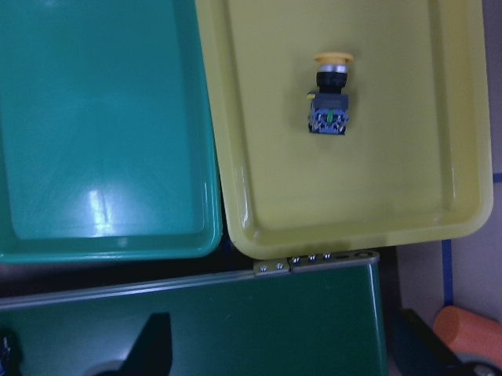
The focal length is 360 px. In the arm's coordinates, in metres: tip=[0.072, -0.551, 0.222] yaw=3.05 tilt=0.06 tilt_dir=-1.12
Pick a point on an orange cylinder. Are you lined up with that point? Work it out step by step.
Orange cylinder: at (466, 332)
Spot straight below the gripper: (271, 234)
Error right in the picture ~ 0.196 m
Error up in the picture ~ -0.099 m
Picture right, in the arm's axes = (cos(yaw), sin(yaw)) = (cos(3.05), sin(3.05)) = (-0.996, 0.091)
Picture up, in the arm's axes = (-sin(yaw), cos(yaw)) = (-0.091, -0.996)
Move = error right * picture right + error up * picture up = 0.196 * (-0.996, 0.091) + (-0.099) * (-0.091, -0.996) = (-0.186, 0.116) m
Goal = tip + move = (0.072, -0.551) + (-0.186, 0.116) = (-0.114, -0.435) m
Distance to move = sqrt((-0.186)**2 + 0.116**2) = 0.219 m
Lined up (within 0.02 m)? 0.219 >= 0.02, so no
